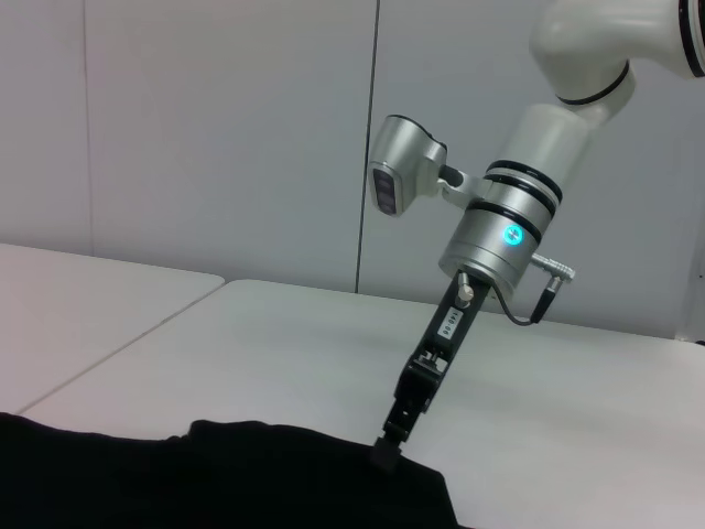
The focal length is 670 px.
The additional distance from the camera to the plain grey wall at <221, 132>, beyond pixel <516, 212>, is 0.40m.
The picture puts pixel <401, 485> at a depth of 0.44m.
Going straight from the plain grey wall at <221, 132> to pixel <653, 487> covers 0.61m.
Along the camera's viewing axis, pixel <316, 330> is 0.71m out.
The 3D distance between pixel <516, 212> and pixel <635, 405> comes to 0.26m.
